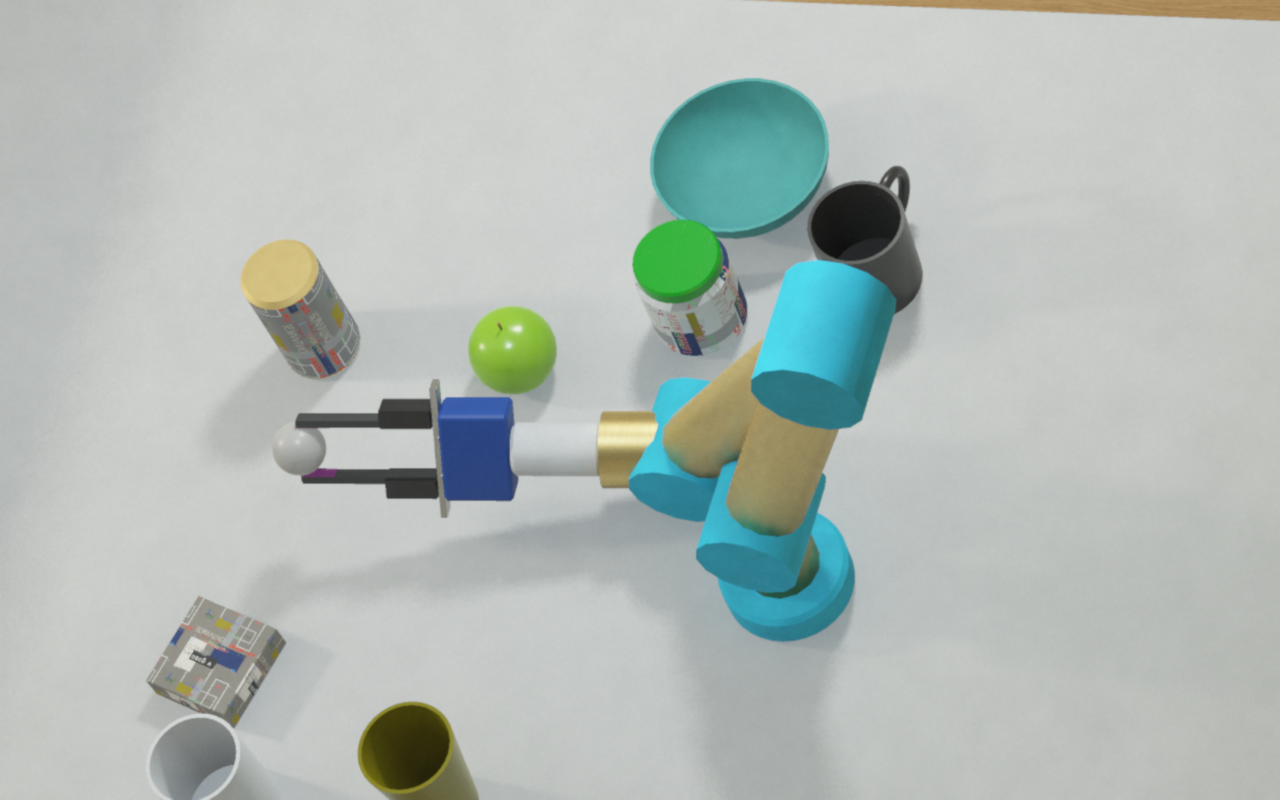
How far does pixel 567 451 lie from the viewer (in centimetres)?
270.5

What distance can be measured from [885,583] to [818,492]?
12.0 centimetres

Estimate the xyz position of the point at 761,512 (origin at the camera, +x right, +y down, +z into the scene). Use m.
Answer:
(0.088, 0.082, 2.525)

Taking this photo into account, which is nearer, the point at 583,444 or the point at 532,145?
the point at 583,444

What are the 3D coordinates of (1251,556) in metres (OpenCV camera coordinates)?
(0.460, 0.118, 2.618)

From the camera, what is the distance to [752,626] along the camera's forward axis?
266.5 centimetres

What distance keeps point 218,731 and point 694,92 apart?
694mm

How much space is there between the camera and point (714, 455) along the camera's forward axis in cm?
258.6

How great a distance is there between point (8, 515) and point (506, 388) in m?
0.443

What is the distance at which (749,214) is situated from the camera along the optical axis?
9.434 feet

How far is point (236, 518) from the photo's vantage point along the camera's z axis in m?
2.852

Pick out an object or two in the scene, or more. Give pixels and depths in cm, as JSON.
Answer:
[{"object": "ball", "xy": [298, 449], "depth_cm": 272.9}, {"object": "jar", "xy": [689, 287], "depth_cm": 274.2}]

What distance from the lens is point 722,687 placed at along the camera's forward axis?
8.758 ft

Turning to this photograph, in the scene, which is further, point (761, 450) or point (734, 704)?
point (734, 704)

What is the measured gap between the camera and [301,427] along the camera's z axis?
273.4 centimetres

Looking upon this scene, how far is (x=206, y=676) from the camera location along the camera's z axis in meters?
2.753

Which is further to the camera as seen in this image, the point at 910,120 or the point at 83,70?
the point at 83,70

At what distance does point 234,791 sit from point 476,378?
42.5 cm
